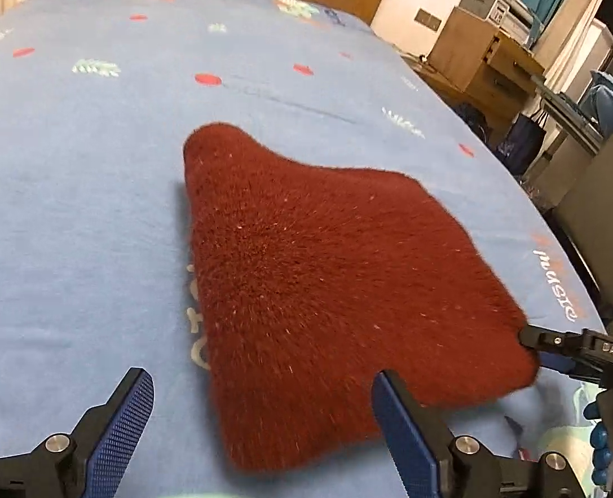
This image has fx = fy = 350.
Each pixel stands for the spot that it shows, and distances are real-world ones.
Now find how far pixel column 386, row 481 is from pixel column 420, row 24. The distance is about 211.6 cm.
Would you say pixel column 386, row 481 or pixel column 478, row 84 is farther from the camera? I'd go with pixel column 478, row 84.
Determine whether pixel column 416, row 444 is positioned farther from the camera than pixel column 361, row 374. no
